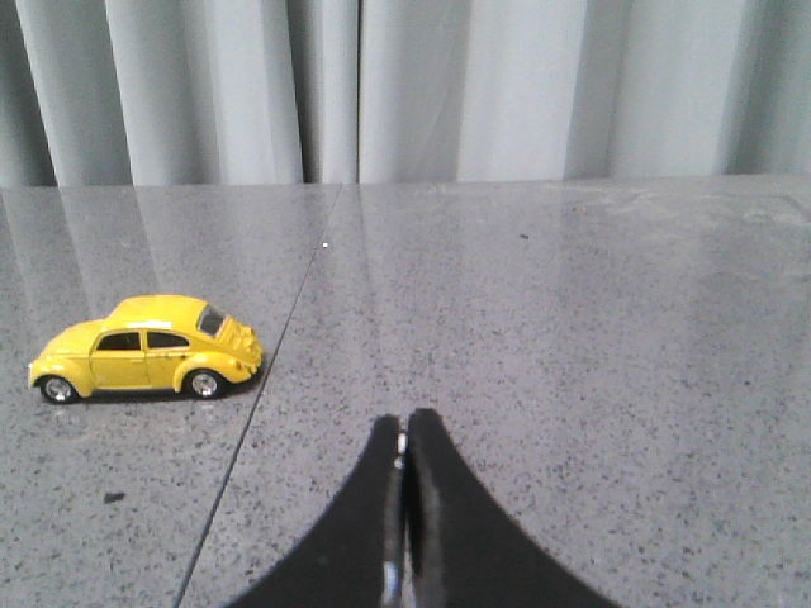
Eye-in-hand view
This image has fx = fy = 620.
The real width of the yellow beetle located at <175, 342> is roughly 4.6 centimeters.
